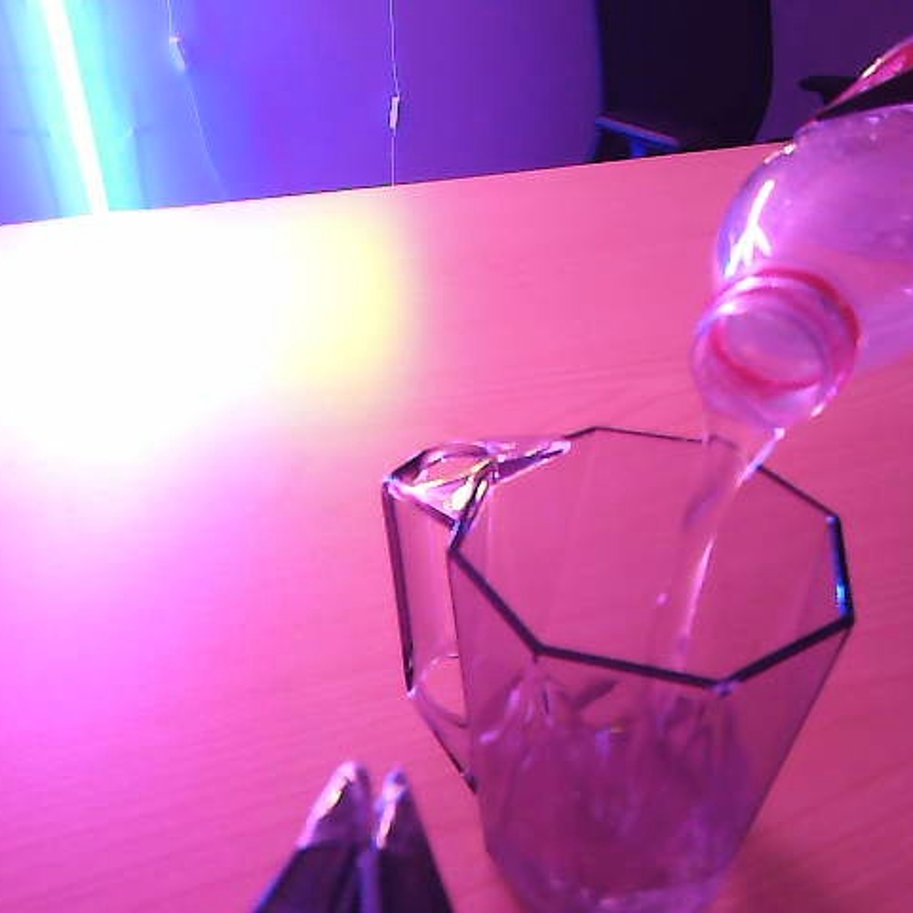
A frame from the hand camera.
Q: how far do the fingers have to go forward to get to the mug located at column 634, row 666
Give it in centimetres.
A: About 4.8 cm.
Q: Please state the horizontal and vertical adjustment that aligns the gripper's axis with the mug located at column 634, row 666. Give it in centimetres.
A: 3.9 cm to the right; 2.3 cm down.
